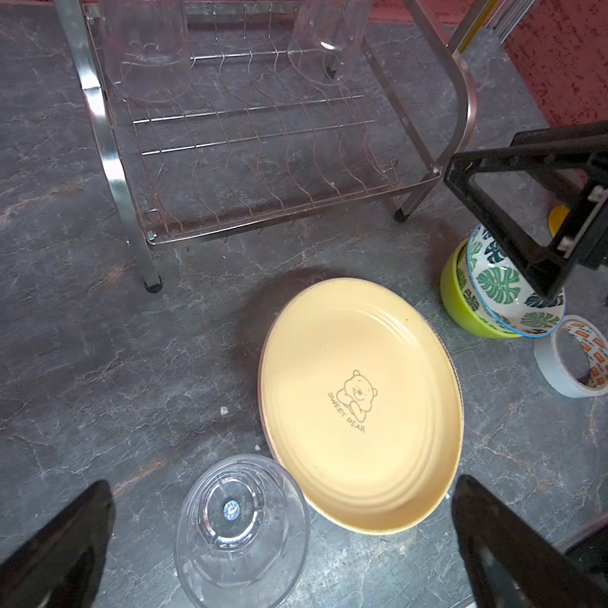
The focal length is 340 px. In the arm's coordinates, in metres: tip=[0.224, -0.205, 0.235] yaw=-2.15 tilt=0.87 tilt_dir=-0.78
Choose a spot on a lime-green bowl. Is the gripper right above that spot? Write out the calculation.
Lime-green bowl: at (455, 303)
Where the gripper would land: (218, 467)
Offset right in the picture ≈ 0.238 m
Offset up in the picture ≈ 0.147 m
Picture right, in the arm's axes = (cos(yaw), sin(yaw)) = (cos(-2.15), sin(-2.15)) = (-0.547, -0.837)
Picture up, in the arm's axes = (-sin(yaw), cos(yaw)) = (0.837, -0.547)
Move = offset right · picture right + offset up · picture up = 0.238 · (-0.547, -0.837) + 0.147 · (0.837, -0.547) = (-0.007, -0.280) m
New position = tip + move = (0.224, -0.205) + (-0.007, -0.280) = (0.217, -0.485) m
Distance to move = √((-0.007)² + (-0.280)²) = 0.280 m
Lined up (within 0.02 m)? 0.280 ≥ 0.02, so no
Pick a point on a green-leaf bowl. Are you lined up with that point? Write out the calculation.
Green-leaf bowl: at (503, 284)
Where the gripper would land: (218, 467)
Offset right in the picture ≈ 0.314 m
Offset up in the picture ≈ 0.178 m
Picture right, in the arm's axes = (cos(yaw), sin(yaw)) = (cos(-2.15), sin(-2.15)) = (-0.547, -0.837)
Picture up, in the arm's axes = (-sin(yaw), cos(yaw)) = (0.837, -0.547)
Move = offset right · picture right + offset up · picture up = 0.314 · (-0.547, -0.837) + 0.178 · (0.837, -0.547) = (-0.023, -0.360) m
New position = tip + move = (0.224, -0.205) + (-0.023, -0.360) = (0.201, -0.565) m
Distance to move = √((-0.023)² + (-0.360)²) = 0.361 m
Lined up (within 0.02 m)? 0.361 ≥ 0.02, so no
